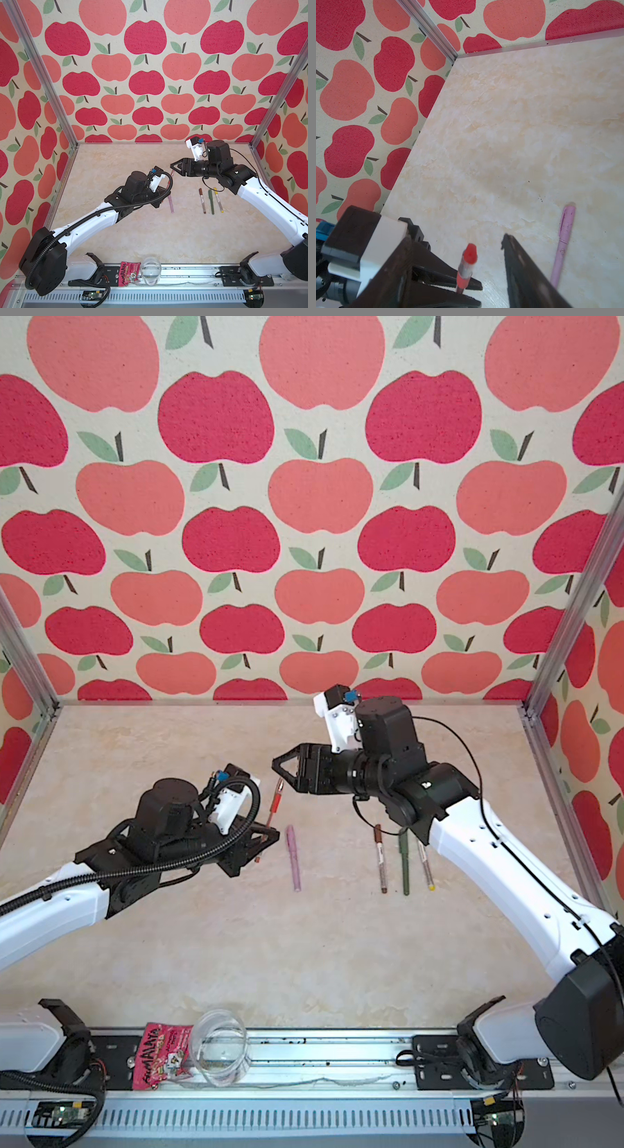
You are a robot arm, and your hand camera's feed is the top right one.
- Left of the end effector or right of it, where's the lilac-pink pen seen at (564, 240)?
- right
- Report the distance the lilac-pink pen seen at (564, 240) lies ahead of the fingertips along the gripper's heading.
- 127 mm
